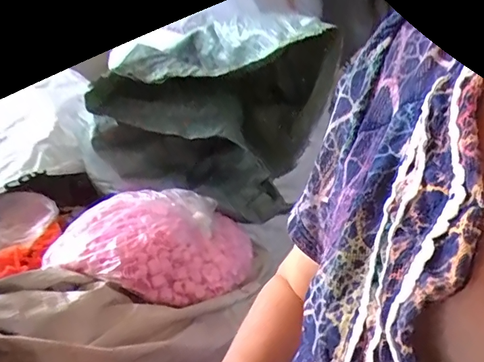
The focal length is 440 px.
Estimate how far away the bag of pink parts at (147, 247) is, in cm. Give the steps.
Edges: (75, 219), (251, 276)
Actual span ≈ 27.9 cm
Apparent span = sqrt((251 - 75)^2 + (276 - 219)^2) = 185 px
Depth = focal length * actual span / apparent span = 440 * 27.9 / 185 = 66.4 cm
